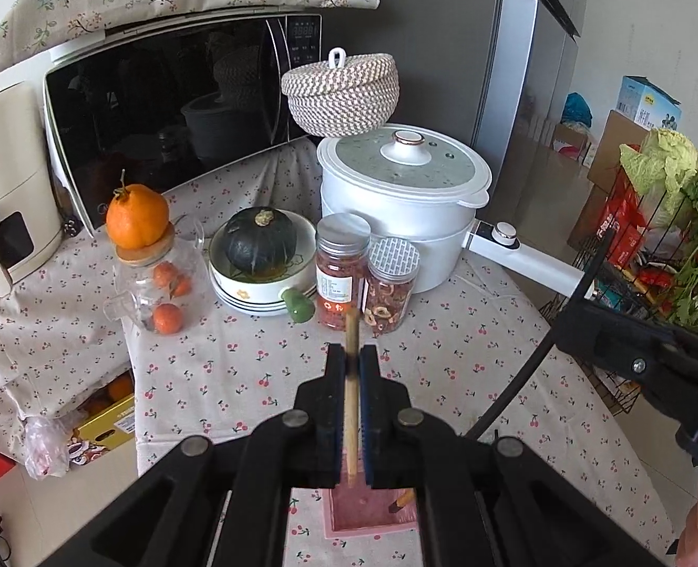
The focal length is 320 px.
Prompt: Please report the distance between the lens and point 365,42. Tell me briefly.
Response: Close to 56.3 cm.

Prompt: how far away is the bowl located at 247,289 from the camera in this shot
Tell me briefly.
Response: Roughly 37.3 cm.

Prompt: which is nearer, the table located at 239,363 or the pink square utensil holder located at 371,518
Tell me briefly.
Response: That would be the pink square utensil holder.

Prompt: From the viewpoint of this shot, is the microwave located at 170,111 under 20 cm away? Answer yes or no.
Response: No

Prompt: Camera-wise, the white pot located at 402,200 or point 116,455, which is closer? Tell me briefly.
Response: The white pot located at 402,200 is nearer the lens.

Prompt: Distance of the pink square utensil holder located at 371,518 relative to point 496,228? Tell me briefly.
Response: That's roughly 36.9 cm.

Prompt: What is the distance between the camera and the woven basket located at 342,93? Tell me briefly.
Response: Depth: 35.4 cm.

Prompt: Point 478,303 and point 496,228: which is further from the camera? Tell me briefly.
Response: Point 478,303 is further away.

